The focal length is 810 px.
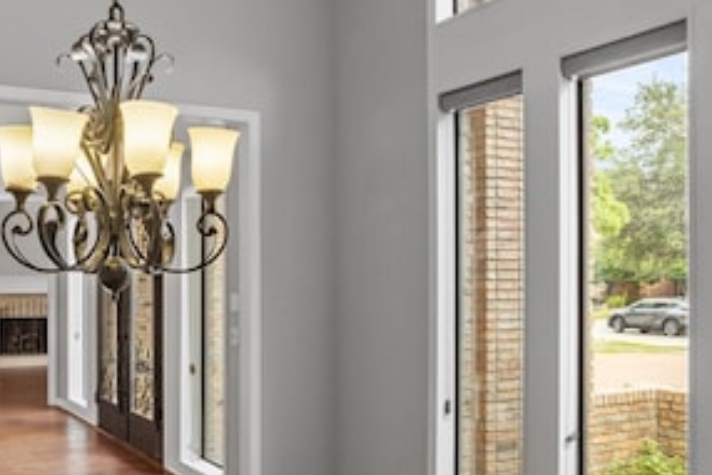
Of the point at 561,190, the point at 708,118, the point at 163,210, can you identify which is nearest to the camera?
the point at 163,210

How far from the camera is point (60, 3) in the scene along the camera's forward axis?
3.91 meters

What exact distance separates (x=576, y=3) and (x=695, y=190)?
942 mm

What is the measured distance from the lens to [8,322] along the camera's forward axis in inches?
493

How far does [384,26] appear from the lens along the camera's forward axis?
454 centimetres

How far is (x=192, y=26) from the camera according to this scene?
435 centimetres

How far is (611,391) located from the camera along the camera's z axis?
3.49 metres

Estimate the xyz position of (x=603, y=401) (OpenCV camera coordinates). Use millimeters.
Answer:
(1003, 691, 3523)

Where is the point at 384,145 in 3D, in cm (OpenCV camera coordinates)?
(13, -49, 452)

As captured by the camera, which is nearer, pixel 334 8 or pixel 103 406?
pixel 334 8

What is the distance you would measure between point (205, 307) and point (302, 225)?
1.44 metres

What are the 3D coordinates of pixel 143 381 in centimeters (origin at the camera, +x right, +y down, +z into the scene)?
(-181, 123, 660)

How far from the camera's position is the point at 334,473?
15.8 ft

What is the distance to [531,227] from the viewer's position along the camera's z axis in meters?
3.65

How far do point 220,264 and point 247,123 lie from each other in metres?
1.31

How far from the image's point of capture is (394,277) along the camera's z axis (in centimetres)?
442

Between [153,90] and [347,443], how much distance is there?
2.30 m

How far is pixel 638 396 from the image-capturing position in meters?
3.40

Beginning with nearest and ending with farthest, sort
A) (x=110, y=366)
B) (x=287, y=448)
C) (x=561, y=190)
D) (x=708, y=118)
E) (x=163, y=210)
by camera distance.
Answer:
(x=163, y=210)
(x=708, y=118)
(x=561, y=190)
(x=287, y=448)
(x=110, y=366)

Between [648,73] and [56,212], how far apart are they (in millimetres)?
2372

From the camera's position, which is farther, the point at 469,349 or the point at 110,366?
the point at 110,366

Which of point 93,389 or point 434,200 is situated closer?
point 434,200

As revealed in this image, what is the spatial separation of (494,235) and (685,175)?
3.25ft
